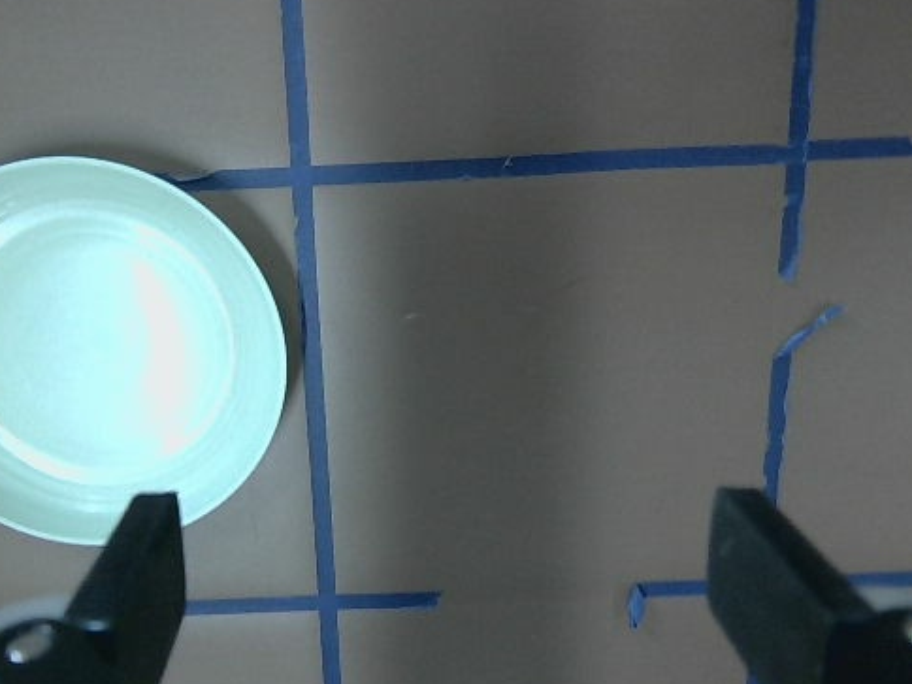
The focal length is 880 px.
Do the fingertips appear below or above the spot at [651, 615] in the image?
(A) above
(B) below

(A)

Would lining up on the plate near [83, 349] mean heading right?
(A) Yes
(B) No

(B)

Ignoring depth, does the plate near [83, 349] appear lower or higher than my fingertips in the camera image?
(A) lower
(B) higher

(B)

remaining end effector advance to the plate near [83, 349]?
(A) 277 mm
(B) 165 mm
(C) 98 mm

(A)

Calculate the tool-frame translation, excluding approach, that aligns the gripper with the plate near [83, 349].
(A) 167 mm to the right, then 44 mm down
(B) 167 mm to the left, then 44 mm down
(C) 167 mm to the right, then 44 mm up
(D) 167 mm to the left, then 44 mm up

(B)

